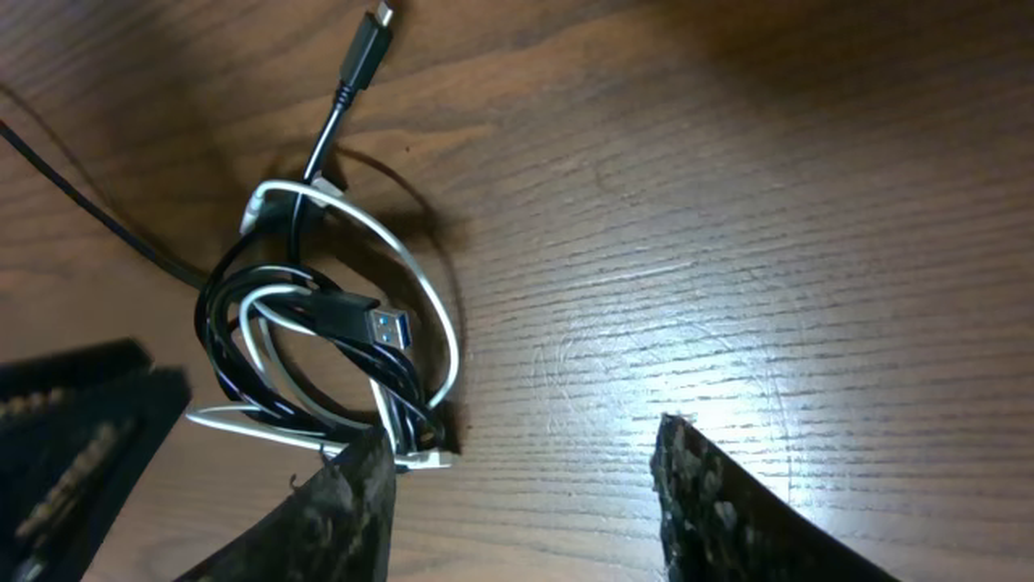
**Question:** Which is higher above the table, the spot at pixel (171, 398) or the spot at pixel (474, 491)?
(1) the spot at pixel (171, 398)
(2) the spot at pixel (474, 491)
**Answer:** (1)

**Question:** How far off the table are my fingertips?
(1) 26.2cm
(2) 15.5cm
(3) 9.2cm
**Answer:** (3)

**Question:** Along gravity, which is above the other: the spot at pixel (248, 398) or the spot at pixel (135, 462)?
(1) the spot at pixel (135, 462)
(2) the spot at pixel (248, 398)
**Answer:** (1)

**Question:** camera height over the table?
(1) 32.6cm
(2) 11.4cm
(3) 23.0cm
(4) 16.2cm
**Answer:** (4)

